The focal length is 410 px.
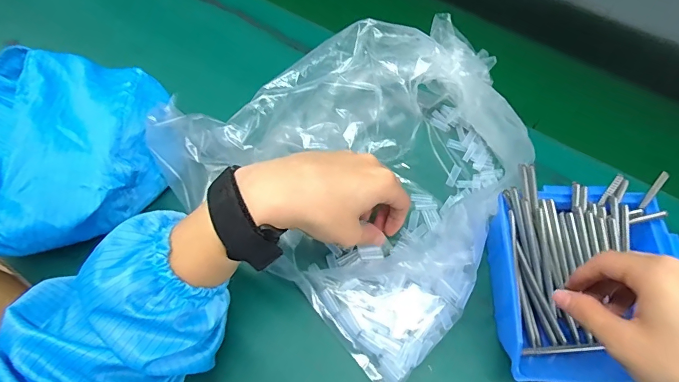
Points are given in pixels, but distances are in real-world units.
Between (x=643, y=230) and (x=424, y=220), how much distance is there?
170 mm

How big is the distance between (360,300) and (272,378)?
92mm

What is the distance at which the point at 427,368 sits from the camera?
311 millimetres

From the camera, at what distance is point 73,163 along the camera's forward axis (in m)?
0.354

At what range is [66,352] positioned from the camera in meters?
0.263

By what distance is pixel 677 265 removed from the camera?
20.2 cm

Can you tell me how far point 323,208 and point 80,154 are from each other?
225 millimetres

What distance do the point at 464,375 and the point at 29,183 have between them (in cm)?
38.0

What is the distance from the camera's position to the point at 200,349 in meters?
0.292

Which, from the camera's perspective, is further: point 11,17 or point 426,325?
point 11,17

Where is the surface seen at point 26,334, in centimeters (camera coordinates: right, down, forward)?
(-18.6, 8.6, 25.8)

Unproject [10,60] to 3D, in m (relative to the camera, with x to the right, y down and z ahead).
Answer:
(-0.328, -0.131, 0.439)

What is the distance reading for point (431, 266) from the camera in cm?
33.1

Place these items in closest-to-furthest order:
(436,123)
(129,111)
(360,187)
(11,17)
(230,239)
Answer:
(230,239) → (360,187) → (129,111) → (436,123) → (11,17)

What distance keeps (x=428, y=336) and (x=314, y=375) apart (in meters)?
0.094

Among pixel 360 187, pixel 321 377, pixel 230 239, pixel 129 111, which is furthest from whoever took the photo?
pixel 129 111

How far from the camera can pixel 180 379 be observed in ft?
1.041

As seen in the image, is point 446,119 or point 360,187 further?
point 446,119

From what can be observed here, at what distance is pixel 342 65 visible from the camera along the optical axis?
340 millimetres

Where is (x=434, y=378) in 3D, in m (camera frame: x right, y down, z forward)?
(0.074, 0.145, 0.308)

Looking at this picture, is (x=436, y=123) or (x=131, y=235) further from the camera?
(x=436, y=123)

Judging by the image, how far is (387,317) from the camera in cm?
30.8
